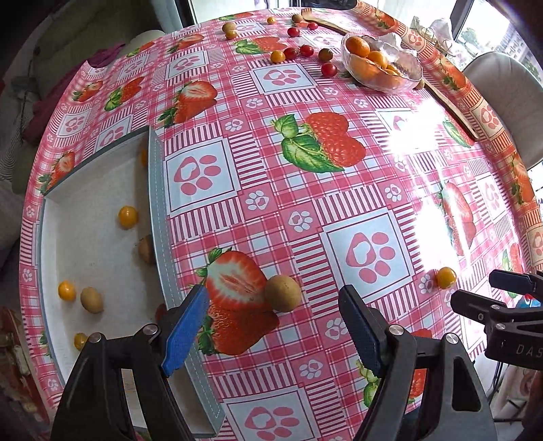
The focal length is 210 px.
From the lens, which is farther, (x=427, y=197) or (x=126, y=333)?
(x=427, y=197)

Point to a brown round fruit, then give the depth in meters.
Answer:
(283, 293), 0.135 meters

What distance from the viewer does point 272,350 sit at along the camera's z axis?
5.76 inches

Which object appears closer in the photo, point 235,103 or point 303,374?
point 303,374

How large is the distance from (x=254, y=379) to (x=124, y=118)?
36.0 centimetres

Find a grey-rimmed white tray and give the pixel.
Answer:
(156,216)

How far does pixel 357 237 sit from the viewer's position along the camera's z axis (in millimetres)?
167

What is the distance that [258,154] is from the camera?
189 millimetres

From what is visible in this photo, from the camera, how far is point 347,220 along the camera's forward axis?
0.559 ft

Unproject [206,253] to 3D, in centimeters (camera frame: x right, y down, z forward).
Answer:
(-5.6, 1.8, 16.6)

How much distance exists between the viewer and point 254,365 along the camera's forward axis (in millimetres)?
143

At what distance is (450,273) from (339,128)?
0.603 ft

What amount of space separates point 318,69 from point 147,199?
0.275 metres

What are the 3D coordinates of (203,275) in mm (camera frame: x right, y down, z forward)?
(-58, 36, 162)

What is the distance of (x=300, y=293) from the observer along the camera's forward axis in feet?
0.467

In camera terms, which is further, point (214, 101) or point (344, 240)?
point (214, 101)

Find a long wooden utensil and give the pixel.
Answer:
(449, 104)

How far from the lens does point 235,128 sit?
0.198 metres

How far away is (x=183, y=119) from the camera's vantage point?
8.03 inches

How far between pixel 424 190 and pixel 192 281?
0.242m
